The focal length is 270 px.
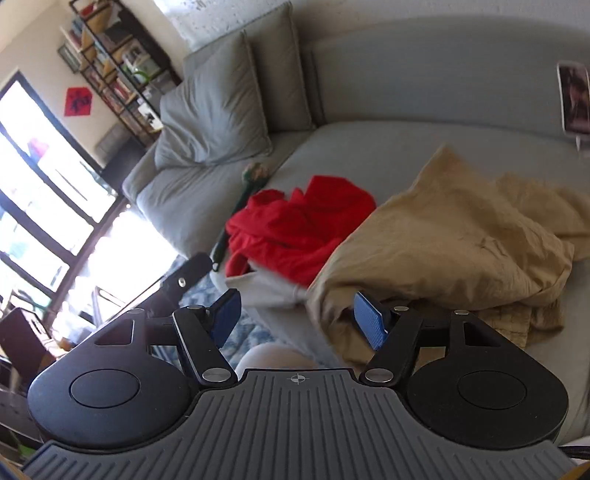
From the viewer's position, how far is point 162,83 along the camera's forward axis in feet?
5.080

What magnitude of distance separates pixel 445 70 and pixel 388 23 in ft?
0.832

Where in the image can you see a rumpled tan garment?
(453,236)

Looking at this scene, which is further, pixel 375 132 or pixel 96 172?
pixel 96 172

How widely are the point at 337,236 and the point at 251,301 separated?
0.190 m

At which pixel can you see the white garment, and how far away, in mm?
[266,288], 447 mm

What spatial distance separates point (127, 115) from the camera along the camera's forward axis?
2250 mm

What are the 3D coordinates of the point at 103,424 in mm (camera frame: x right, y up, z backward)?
(-40, -38, -34)

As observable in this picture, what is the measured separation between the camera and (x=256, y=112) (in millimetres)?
879

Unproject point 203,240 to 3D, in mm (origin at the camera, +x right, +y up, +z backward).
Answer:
(-305, -17, -816)

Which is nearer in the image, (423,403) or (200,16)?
(423,403)

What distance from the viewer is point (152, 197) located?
3.917 feet

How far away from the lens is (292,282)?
410mm

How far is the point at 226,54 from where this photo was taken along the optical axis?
808 millimetres

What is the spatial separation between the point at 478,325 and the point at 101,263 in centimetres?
301.6

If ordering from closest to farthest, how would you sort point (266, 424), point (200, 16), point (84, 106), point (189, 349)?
point (266, 424)
point (189, 349)
point (200, 16)
point (84, 106)

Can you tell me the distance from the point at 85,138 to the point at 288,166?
113.22 inches

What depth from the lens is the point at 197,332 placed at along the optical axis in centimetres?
7.8

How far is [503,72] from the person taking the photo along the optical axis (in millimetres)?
423

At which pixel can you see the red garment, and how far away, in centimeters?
(298, 232), 46.4 centimeters
